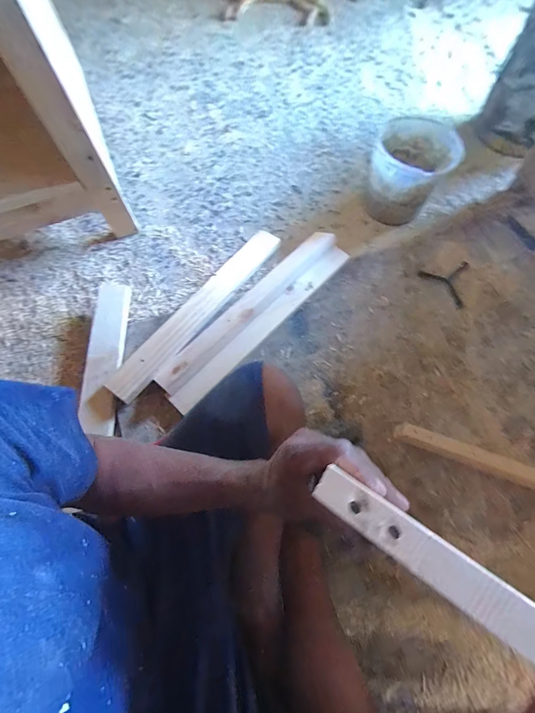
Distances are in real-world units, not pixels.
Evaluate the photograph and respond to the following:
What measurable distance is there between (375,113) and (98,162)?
90.5cm

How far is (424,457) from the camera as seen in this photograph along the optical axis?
658mm

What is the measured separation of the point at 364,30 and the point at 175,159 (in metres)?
1.017

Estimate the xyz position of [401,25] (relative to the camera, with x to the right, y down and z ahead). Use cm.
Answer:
(54.0, -133.7, 129.1)

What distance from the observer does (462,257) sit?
82.7cm

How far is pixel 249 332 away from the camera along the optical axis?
71.9 centimetres

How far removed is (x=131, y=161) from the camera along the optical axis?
0.990 metres

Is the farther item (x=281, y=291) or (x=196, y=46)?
(x=196, y=46)

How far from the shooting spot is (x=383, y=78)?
3.787 ft

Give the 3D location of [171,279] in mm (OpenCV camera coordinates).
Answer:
(-248, -200, 828)

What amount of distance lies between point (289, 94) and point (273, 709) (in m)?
1.543

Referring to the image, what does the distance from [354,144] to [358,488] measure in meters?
1.128

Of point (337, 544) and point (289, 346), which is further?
point (289, 346)

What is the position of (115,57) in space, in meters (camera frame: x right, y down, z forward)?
(-0.530, -1.041, 1.113)

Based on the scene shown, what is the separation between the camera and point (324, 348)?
750 millimetres

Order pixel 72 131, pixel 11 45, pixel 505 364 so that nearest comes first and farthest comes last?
pixel 11 45 → pixel 72 131 → pixel 505 364

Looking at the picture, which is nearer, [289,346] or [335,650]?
[335,650]

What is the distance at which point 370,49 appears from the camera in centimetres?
121.5

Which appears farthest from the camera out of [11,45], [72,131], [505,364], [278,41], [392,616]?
[278,41]

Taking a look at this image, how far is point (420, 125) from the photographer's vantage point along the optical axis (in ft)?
2.773

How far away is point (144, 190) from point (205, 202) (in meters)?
0.188

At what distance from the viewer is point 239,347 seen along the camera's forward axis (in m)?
0.717

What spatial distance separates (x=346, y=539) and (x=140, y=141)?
1.231 metres
